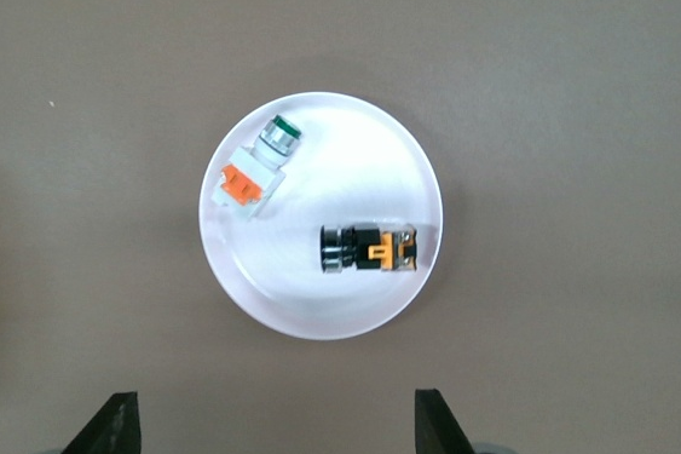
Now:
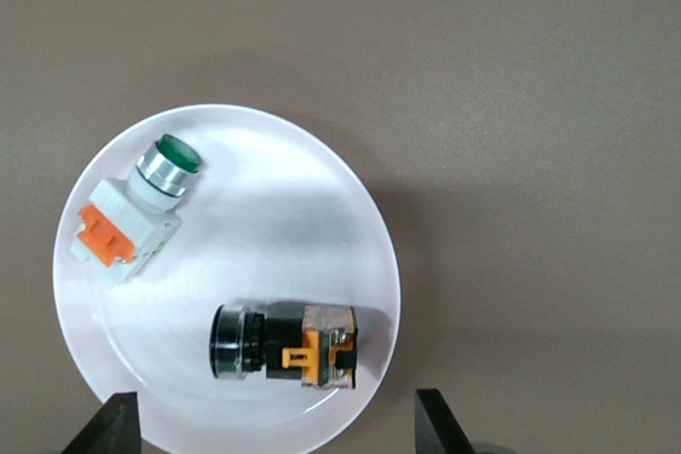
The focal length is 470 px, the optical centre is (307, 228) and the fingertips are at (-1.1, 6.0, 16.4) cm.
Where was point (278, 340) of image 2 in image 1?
[365, 240]
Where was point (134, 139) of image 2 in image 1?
[256, 119]
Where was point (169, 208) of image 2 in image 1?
[279, 165]
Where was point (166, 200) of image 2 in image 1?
[281, 158]
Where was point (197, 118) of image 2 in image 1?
[298, 102]
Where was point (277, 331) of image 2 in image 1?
[364, 235]
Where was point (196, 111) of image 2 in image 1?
[298, 98]
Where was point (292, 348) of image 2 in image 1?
[374, 245]
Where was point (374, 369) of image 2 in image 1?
[426, 263]
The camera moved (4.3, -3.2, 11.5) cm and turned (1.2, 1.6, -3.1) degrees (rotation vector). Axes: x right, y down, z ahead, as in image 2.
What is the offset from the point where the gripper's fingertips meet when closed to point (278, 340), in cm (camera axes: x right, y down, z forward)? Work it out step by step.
In image 1: (365, 240)
Lens distortion: small
With the camera's turn undone = (365, 240) rotated by (-1.2, -1.6, 3.1) degrees = (351, 253)
Parallax in y = 253 - 340 = -87 px
Pixels from centre = 253 - 228 = 25 px
Depth = (focal length * move down - pixels from centre * move ahead) / parallax = (470 * (-3.2) - 25 * 11.5) / (-87) = (-1504 - 287.5) / (-87) = -1791.5 / (-87) = 20.6 cm
Right of the camera = (x - centre x) * depth / focal length = (278 - 307) * 20.6 / 470 = -1.3 cm
Down from the camera = (y - centre y) * depth / focal length = (340 - 228) * 20.6 / 470 = 4.9 cm
From the fingertips = (right, down, depth) - fingertips = (-1.3, 4.9, 20.6) - (-1.1, 6.0, 16.4) = (-0.2, -1.1, 4.2) cm
Would closing now pinch that exact spot? no
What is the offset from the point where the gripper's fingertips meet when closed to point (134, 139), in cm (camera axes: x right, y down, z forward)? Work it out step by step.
In image 1: (256, 119)
Lens distortion: small
With the camera's turn undone = (256, 119) rotated by (-1.2, -1.6, 3.1) degrees = (249, 126)
Parallax in x = 249 - 134 = 115 px
Pixels from centre = 249 - 307 = -58 px
Depth = (focal length * move right - pixels from centre * move ahead) / parallax = (470 * 4.3 - (-58) * 11.5) / 115 = (2021 - (-667)) / 115 = 2688 / 115 = 23.4 cm
Right of the camera = (x - centre x) * depth / focal length = (134 - 307) * 23.4 / 470 = -8.6 cm
Down from the camera = (y - centre y) * depth / focal length = (139 - 228) * 23.4 / 470 = -4.4 cm
From the fingertips = (right, down, depth) - fingertips = (-8.6, -4.4, 23.4) - (-1.1, 6.0, 16.4) = (-7.5, -10.4, 7.0) cm
Would closing now pinch that exact spot? no
